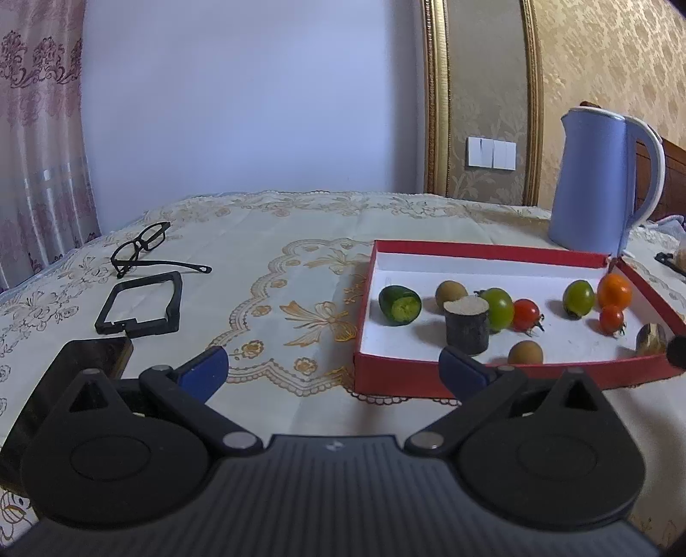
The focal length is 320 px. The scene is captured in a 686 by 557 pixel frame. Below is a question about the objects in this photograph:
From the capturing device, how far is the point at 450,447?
5.7 centimetres

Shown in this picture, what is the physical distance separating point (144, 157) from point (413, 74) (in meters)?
0.936

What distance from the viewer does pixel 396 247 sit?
13.21 inches

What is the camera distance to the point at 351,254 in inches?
15.33

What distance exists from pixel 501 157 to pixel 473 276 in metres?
0.728

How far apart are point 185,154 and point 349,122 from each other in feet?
1.777

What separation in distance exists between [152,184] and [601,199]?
1.221 metres

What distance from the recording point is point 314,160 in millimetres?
950

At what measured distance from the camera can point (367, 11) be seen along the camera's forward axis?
743 mm

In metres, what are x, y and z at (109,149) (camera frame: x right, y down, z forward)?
(-0.827, -0.446, 0.898)

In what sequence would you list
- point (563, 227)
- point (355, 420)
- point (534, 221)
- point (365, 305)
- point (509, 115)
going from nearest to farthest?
point (355, 420) → point (365, 305) → point (563, 227) → point (534, 221) → point (509, 115)

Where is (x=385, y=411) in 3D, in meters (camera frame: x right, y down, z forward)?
(0.030, 0.084, 0.177)

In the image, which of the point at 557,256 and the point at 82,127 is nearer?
the point at 557,256

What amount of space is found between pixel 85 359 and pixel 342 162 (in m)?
0.893

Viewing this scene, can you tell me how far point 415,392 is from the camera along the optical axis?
18.0 cm

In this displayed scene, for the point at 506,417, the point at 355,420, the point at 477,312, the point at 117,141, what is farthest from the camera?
the point at 117,141

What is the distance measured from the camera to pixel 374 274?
319 mm

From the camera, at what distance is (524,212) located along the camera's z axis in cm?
58.9

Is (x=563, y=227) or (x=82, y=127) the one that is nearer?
(x=563, y=227)

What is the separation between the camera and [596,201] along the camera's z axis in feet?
1.134

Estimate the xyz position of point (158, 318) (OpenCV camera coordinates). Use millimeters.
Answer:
(-165, 45, 267)

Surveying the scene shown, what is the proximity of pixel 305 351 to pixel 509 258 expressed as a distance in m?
0.243

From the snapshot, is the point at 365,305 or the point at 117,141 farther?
the point at 117,141
